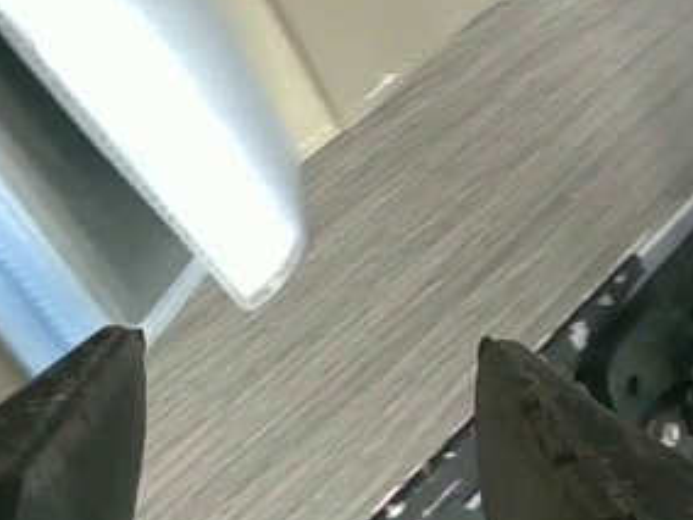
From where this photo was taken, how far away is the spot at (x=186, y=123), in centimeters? 18.1 centimeters
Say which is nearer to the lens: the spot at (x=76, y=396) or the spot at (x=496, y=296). The spot at (x=76, y=396)
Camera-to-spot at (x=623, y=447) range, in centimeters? 10.0 centimeters
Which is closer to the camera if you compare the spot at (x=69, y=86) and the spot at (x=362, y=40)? The spot at (x=69, y=86)
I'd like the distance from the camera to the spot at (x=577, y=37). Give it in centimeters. 29.9 centimeters
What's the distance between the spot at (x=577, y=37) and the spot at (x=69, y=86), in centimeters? 17.8 centimeters
